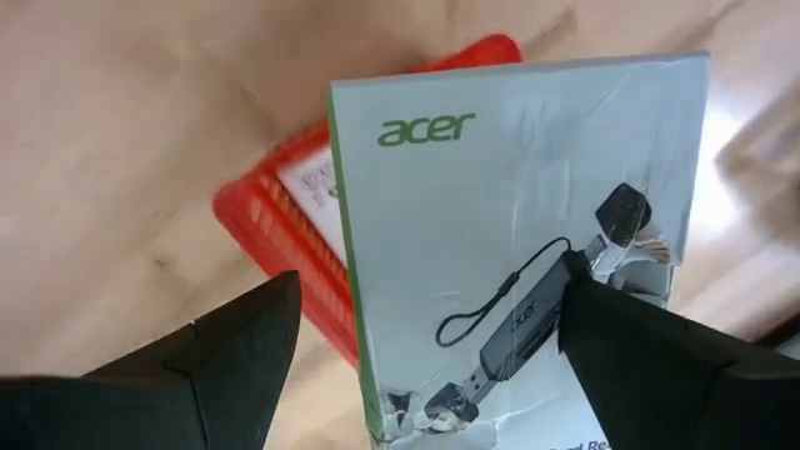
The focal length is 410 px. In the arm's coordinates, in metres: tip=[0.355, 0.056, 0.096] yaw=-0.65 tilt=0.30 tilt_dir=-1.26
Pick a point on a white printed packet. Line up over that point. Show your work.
White printed packet: at (525, 238)
Spot straight below the gripper: (437, 292)
Offset right in the picture ≈ 0.017 m
Offset up in the picture ≈ 0.021 m
Picture right, in the arm's axes = (cos(yaw), sin(yaw)) = (cos(-0.65), sin(-0.65)) = (0.796, -0.605)
Picture up, in the arm's axes = (-sin(yaw), cos(yaw)) = (0.605, 0.796)
Move = offset right × picture right + offset up × picture up = 0.017 × (0.796, -0.605) + 0.021 × (0.605, 0.796) = (0.026, 0.006) m
New position = tip + move = (0.355, 0.056) + (0.026, 0.006) = (0.381, 0.062) m
Distance to move = √(0.026² + 0.006²) = 0.027 m
Lined up before moving (within 0.02 m)? 0.027 ≥ 0.02, so no
